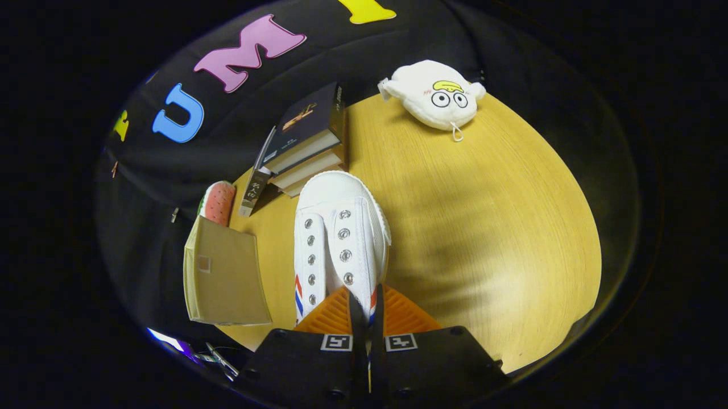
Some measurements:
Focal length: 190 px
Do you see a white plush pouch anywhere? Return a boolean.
true
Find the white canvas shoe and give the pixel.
x=341, y=238
